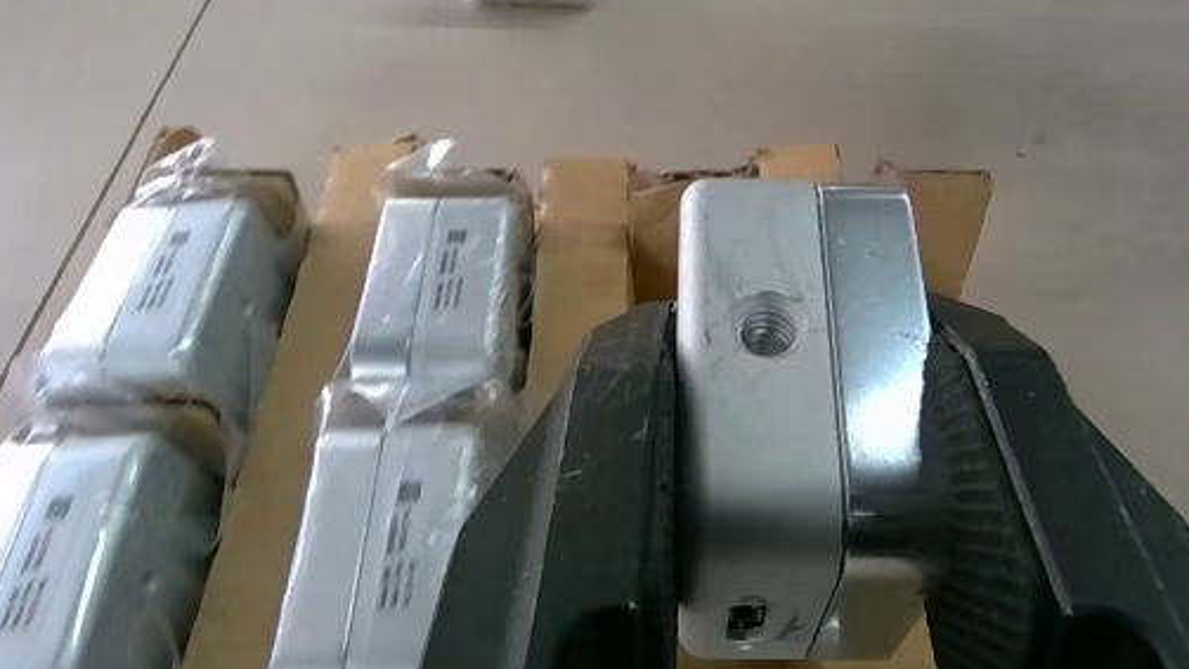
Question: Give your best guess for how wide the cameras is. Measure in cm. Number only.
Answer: 2.0

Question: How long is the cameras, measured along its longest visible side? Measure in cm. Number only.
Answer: 4.4

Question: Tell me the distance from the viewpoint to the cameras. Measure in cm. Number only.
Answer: 7.5

